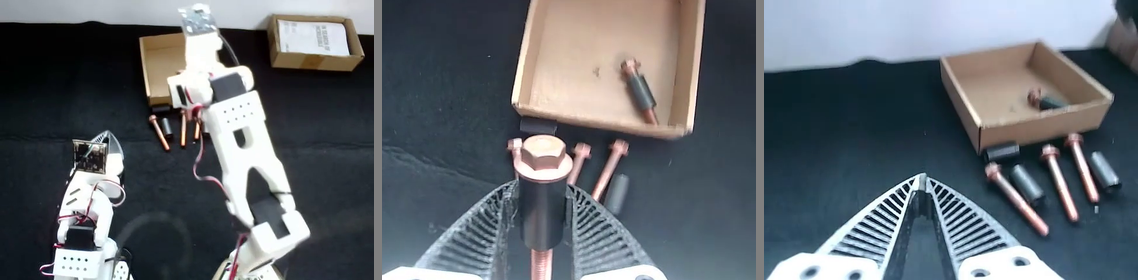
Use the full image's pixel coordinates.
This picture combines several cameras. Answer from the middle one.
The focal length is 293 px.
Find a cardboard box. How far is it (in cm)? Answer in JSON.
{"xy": [531, 69], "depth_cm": 29.1}
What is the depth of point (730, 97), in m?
0.293
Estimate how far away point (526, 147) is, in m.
0.114
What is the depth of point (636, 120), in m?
0.294
